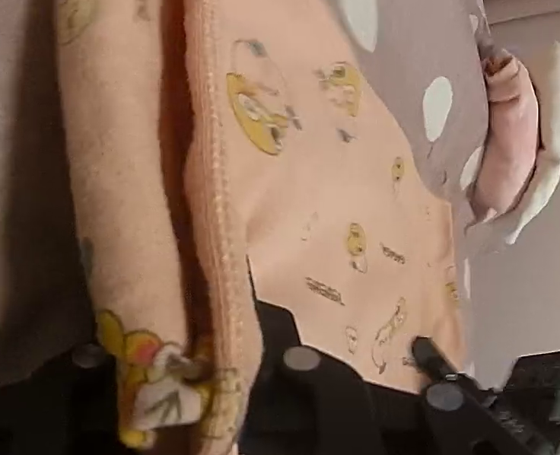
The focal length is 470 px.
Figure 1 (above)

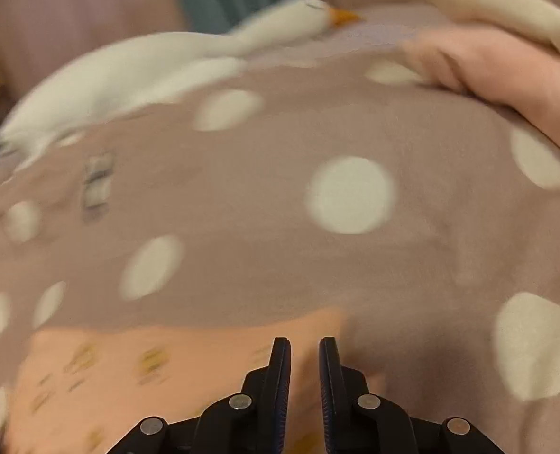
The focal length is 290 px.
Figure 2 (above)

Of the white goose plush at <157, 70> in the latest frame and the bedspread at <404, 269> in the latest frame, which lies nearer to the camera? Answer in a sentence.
Of the white goose plush at <157, 70> in the latest frame and the bedspread at <404, 269> in the latest frame, the one in front from the camera's view is the bedspread.
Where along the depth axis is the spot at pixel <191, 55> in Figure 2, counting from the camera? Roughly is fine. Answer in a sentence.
The spot at pixel <191, 55> in Figure 2 sits 50 cm from the camera.
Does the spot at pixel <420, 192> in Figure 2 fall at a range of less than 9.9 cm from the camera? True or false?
False
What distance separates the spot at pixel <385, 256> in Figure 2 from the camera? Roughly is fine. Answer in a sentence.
From the lens, the spot at pixel <385, 256> in Figure 2 is about 20 cm away.
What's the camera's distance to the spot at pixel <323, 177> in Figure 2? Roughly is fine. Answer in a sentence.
The range from the camera to the spot at pixel <323, 177> in Figure 2 is 26 cm.
